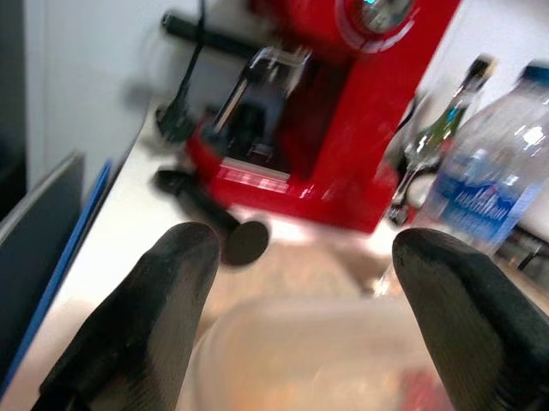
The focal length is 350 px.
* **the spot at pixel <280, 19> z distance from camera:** 29.9 centimetres
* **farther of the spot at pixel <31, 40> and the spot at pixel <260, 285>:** the spot at pixel <31, 40>
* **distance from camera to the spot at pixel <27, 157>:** 47.5 centimetres
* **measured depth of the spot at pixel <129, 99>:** 49.5 centimetres
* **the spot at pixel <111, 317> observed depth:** 6.0 centimetres
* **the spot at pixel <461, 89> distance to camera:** 48.8 centimetres
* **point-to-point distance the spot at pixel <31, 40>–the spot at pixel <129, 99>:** 12.9 centimetres
